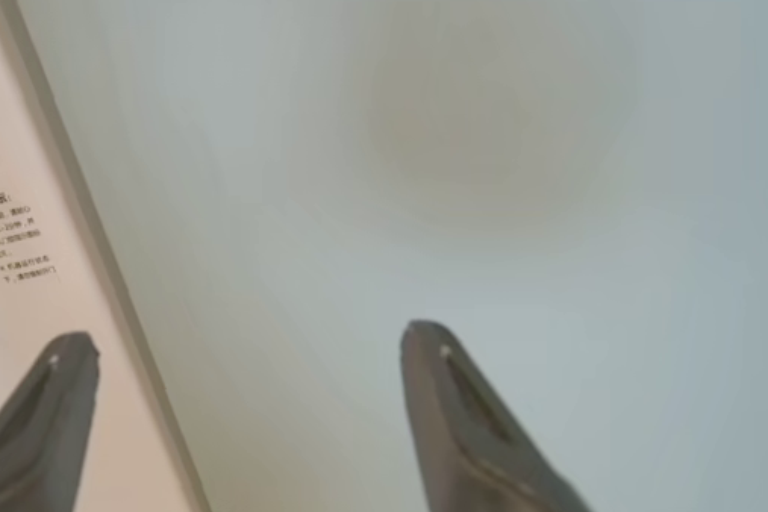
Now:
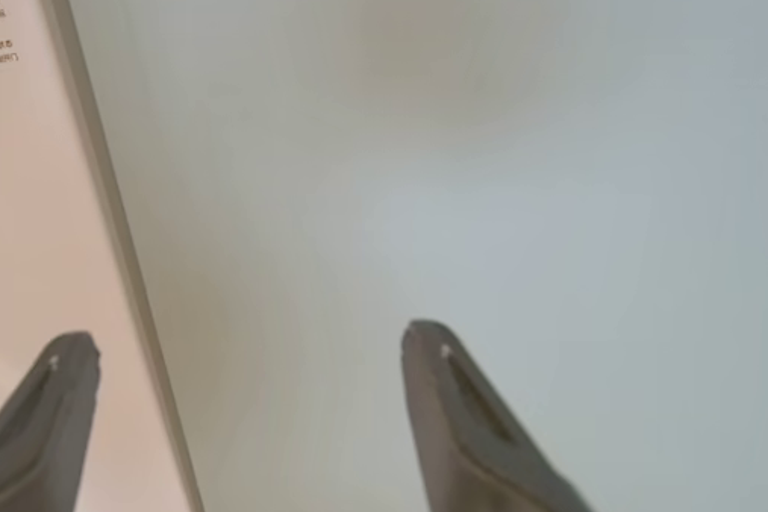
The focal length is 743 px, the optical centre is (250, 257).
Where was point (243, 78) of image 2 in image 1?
[272, 270]
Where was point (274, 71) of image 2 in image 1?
[302, 262]
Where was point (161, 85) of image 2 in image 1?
[193, 283]
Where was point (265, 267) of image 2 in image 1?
[315, 444]
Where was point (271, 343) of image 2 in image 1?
out of view
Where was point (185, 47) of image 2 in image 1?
[213, 247]
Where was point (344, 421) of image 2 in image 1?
out of view
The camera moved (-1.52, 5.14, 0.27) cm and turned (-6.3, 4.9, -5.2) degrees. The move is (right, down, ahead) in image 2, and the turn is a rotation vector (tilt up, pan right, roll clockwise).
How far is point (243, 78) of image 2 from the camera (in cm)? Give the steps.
Same point in image 1: (272, 270)
Lens distortion: small
Corrected for the turn = (272, 270) rotated by (6.3, -4.9, 5.2) degrees = (211, 187)
Parallax in y = 187 - 78 = 109 px
Pixels from centre = 187 - 257 = -70 px
Depth = (focal length * move down - pixels from centre * move ahead) / parallax = (743 * 5.14 - (-70) * 0.27) / 109 = (3819.02 - (-18.9)) / 109 = 3837.92 / 109 = 35.2 cm
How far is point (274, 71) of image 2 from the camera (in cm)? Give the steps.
Same point in image 1: (302, 262)
Lens distortion: small
Corrected for the turn = (302, 262) rotated by (6.3, -4.9, 5.2) degrees = (242, 182)
Parallax in y = 182 - 71 = 111 px
Pixels from centre = 182 - 257 = -75 px
Depth = (focal length * move down - pixels from centre * move ahead) / parallax = (743 * 5.14 - (-75) * 0.27) / 111 = (3819.02 - (-20.25)) / 111 = 3839.27 / 111 = 34.6 cm
